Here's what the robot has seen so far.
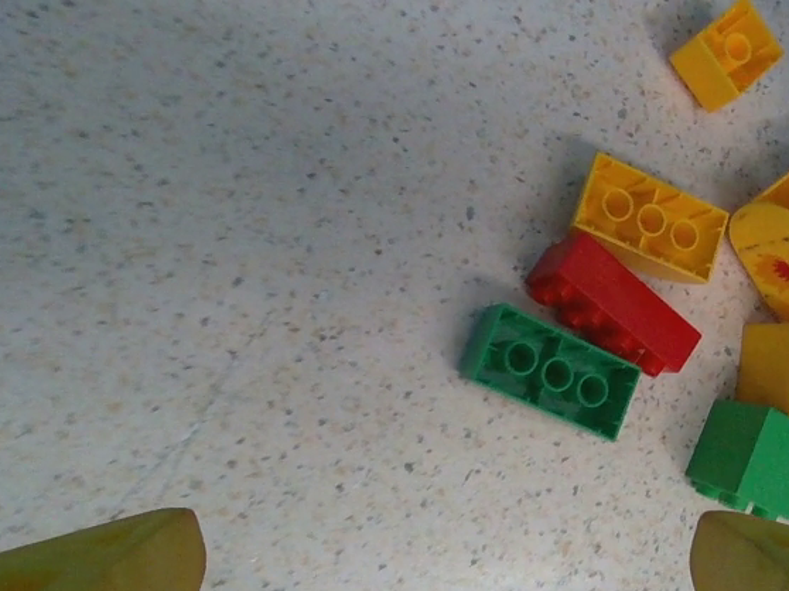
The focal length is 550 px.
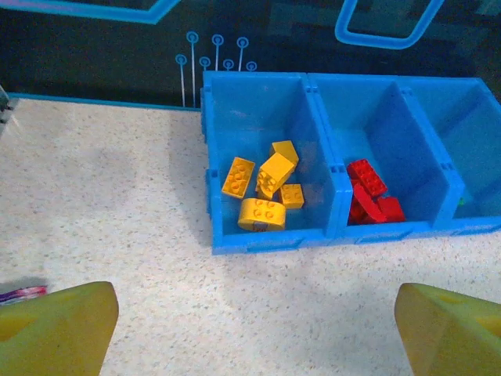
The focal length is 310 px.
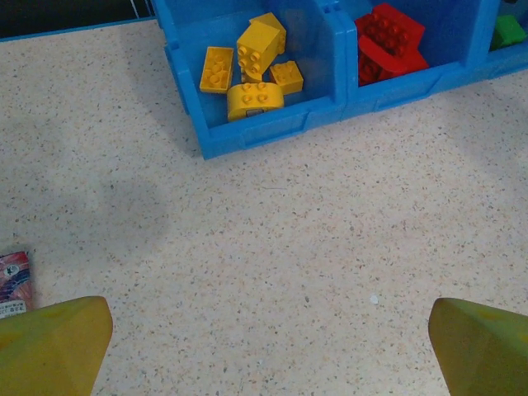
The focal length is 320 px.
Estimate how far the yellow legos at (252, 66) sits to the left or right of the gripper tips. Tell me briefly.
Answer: Should be 20 mm left.
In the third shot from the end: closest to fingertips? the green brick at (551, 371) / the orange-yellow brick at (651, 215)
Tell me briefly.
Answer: The nearer one: the green brick.
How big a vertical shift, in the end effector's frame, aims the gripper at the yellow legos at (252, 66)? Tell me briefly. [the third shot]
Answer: Roughly 41 mm up.
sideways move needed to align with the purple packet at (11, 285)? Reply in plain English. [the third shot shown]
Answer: 227 mm left to line up with the purple packet at (11, 285).
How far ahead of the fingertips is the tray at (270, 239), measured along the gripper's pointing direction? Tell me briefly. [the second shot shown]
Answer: About 235 mm.
